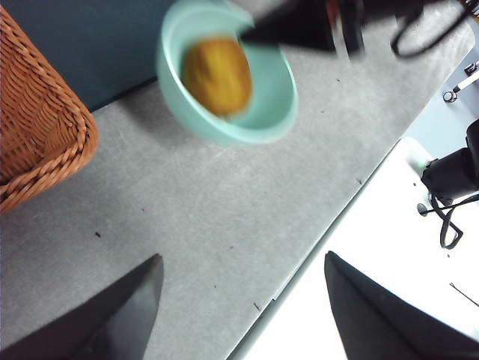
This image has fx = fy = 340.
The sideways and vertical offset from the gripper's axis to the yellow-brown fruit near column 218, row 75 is 1.0 inches left and 2.1 inches up.
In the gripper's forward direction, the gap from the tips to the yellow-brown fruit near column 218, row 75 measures 8.4 inches.
